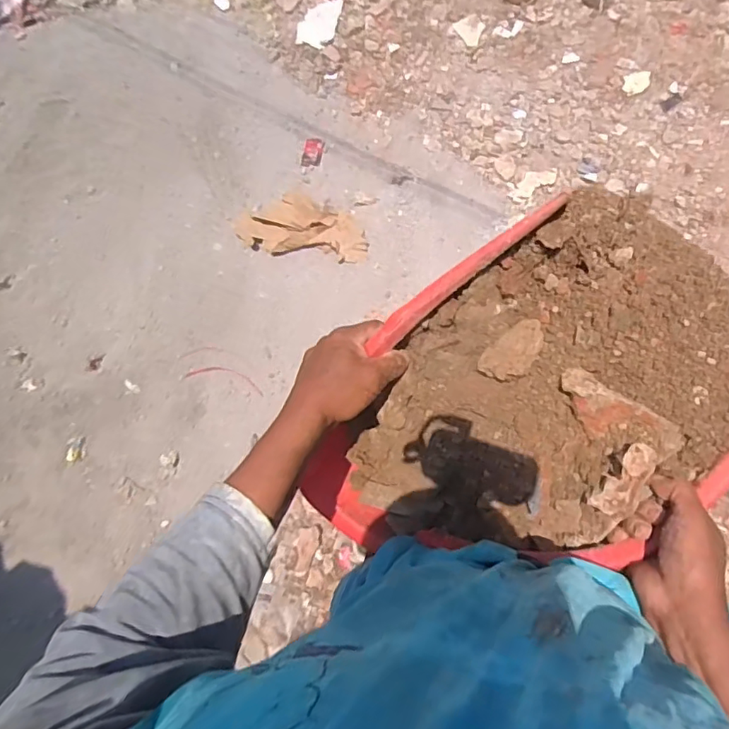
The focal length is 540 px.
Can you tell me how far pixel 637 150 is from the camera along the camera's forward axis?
142.3cm

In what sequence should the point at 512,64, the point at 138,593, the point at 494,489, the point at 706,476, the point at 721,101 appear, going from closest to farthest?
1. the point at 138,593
2. the point at 706,476
3. the point at 494,489
4. the point at 721,101
5. the point at 512,64

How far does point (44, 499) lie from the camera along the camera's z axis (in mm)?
1507

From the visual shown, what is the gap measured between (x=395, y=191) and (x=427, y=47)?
536 millimetres

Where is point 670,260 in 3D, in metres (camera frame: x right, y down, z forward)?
(0.279, -0.094, 0.458)

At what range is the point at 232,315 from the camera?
5.322ft

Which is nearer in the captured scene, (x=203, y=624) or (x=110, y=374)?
(x=203, y=624)

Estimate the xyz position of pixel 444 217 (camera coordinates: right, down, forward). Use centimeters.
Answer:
(24.3, -43.4, 155.9)

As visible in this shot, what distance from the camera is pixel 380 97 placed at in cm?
171.0

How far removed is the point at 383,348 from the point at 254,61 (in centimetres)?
175.6

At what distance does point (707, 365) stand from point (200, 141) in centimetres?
176.2

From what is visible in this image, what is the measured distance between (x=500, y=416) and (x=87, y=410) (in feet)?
4.539

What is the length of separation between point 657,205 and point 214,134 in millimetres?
1388

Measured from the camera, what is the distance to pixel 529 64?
5.230ft

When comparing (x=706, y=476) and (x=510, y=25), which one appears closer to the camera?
(x=706, y=476)

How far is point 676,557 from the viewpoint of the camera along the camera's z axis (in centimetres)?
39.5

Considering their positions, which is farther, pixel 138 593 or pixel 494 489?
pixel 494 489

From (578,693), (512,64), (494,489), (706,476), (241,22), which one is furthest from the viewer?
(241,22)

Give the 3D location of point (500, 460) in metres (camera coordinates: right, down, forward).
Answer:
(0.130, 0.089, 0.505)

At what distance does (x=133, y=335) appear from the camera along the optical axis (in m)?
1.630

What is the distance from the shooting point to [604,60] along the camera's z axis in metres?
1.524

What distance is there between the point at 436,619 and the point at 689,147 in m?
1.574

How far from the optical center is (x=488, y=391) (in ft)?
1.581
